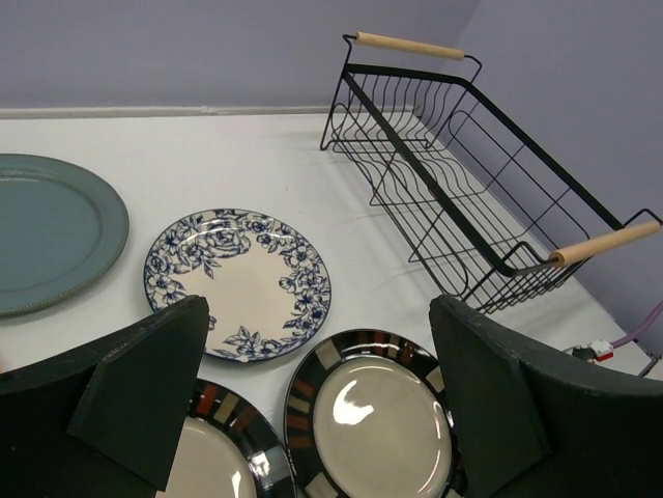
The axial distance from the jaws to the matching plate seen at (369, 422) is 0.05 m.
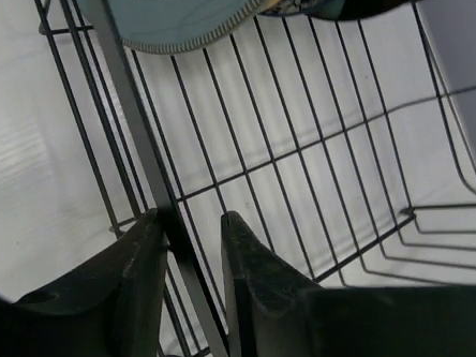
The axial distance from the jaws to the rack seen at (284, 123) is 0.16 m.
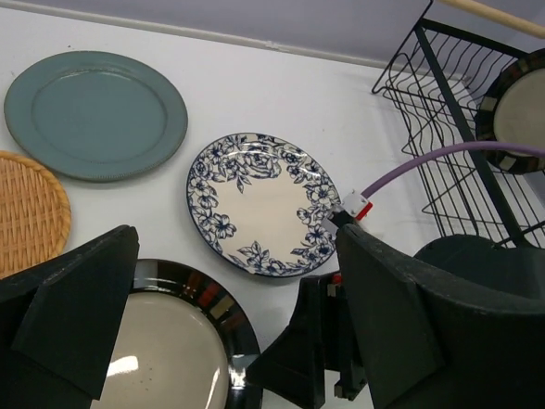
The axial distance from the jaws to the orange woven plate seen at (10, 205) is 0.15 m.
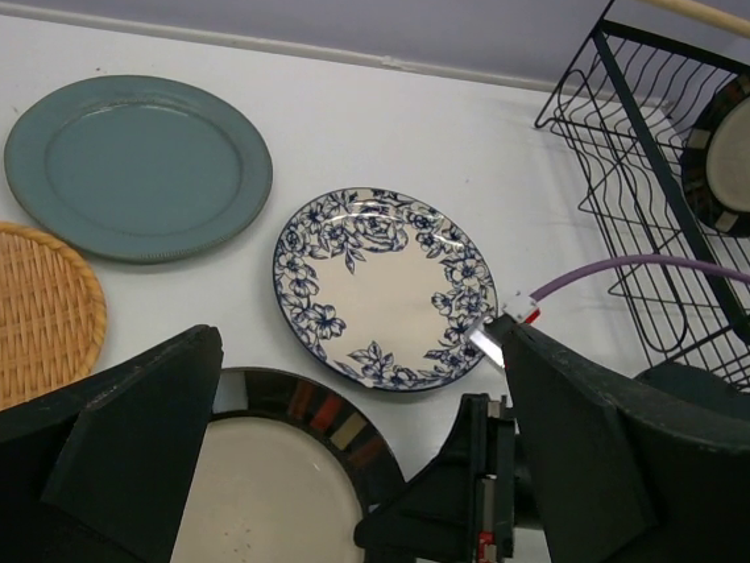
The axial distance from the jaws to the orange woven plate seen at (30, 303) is 0.14 m.
